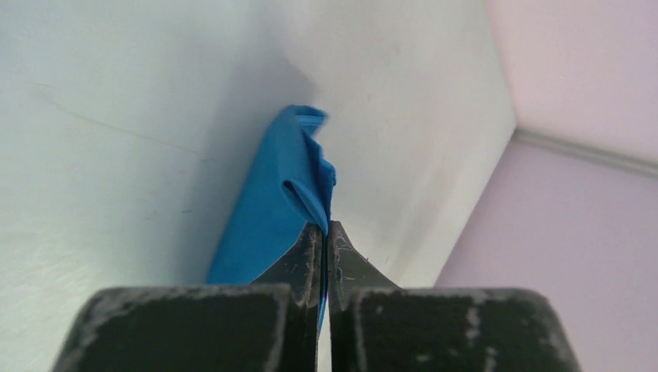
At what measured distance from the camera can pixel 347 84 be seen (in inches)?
14.75

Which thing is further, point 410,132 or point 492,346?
point 410,132

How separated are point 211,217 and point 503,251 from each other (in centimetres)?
75.9

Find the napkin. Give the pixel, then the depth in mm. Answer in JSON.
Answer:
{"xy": [271, 201], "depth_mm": 312}

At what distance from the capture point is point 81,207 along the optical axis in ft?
0.769

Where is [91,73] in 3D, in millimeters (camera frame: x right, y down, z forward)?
(-153, -73, 212)

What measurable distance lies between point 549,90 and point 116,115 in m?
0.718

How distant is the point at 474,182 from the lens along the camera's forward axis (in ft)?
2.585

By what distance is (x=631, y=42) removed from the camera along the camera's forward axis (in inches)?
17.58

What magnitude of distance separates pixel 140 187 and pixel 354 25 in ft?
0.858

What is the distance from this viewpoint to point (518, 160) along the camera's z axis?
0.870m

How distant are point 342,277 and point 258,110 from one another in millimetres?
253

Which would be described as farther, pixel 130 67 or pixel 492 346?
pixel 130 67

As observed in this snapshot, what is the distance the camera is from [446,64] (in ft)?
1.668

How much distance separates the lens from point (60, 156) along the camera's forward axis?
216mm

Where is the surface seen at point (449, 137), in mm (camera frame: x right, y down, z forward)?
(217, -91, 607)

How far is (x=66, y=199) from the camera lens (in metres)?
0.227

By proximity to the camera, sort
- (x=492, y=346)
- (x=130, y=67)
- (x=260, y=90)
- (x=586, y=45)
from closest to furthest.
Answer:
(x=492, y=346) → (x=130, y=67) → (x=260, y=90) → (x=586, y=45)
